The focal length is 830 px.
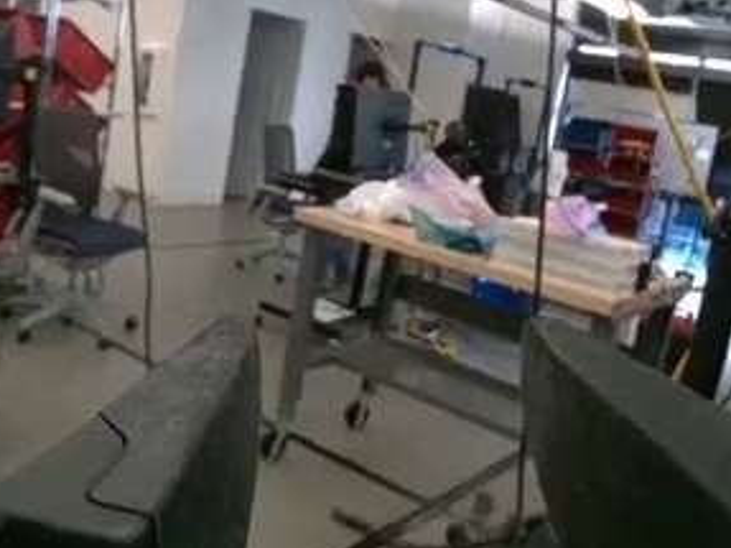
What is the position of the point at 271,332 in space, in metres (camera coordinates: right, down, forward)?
(-0.512, 0.309, 4.459)

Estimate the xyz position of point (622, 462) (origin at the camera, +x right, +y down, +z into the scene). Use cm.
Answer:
(2.4, 1.8, 8.1)

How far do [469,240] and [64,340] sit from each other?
2.303m

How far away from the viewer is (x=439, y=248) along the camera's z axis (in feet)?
8.902

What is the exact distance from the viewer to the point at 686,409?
79mm

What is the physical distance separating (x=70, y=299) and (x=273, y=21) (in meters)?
2.670

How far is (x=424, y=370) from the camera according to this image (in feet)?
11.256

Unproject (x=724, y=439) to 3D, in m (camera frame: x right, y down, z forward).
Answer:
(0.031, 0.014, 0.073)

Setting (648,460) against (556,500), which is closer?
(648,460)

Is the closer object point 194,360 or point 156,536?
point 156,536

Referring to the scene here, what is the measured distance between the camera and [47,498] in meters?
0.061

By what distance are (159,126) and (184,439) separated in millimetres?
5992

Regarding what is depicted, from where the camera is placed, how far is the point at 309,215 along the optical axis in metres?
2.966

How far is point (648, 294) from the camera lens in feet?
8.003

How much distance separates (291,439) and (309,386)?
0.600 meters

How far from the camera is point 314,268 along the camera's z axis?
3.163 meters

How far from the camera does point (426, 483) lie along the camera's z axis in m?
3.265

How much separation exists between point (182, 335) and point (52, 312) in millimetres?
682

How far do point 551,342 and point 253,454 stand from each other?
0.123 ft

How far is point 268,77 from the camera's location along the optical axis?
5.999m
